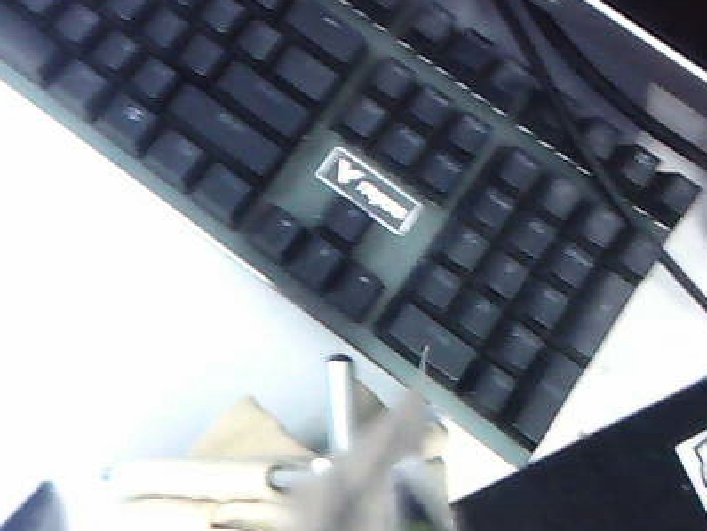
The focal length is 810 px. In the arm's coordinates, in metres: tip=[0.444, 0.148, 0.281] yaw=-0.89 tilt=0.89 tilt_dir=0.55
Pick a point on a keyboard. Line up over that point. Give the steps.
Keyboard: at (352, 137)
Going straight down, the gripper lands at: (186, 458)
Gap right in the picture ≈ 0.057 m
Gap up in the picture ≈ 0.126 m
Picture right, in the arm's axes = (cos(yaw), sin(yaw)) = (cos(-0.89), sin(-0.89)) = (0.629, -0.777)
Picture up, in the arm's axes = (-sin(yaw), cos(yaw)) = (0.777, 0.629)
Move = gap right × picture right + gap up × picture up = 0.057 × (0.629, -0.777) + 0.126 × (0.777, 0.629) = (0.134, 0.035) m
New position = tip + move = (0.444, 0.148) + (0.134, 0.035) = (0.578, 0.183) m
Length of the move = √(0.134² + 0.035²) = 0.138 m
Lined up before moving (within 0.02 m)? 0.138 ≥ 0.02, so no
